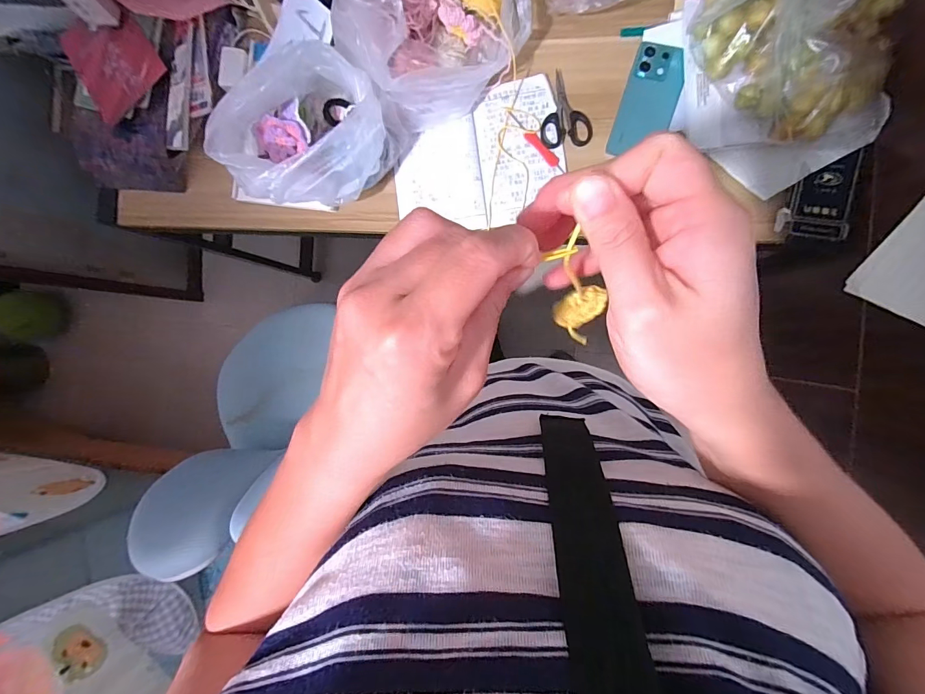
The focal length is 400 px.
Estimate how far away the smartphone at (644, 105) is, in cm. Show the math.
Edge pixels: (655, 43), (618, 155)
True size across the line of sight: about 17.0 cm
Size in pixels = sqrt((655 - 618)^2 + (155 - 43)^2) = 118 px
Distance from the camera = focal length * true size / size in pixels = 400 * 17.0 / 118 = 57.6 cm
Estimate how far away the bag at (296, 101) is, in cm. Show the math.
Edge pixels: (205, 128), (386, 128)
True size across the line of sight: about 26.1 cm
Size in pixels = 386 - 205 = 181 px
Distance from the camera = focal length * true size / size in pixels = 400 * 26.1 / 181 = 57.7 cm
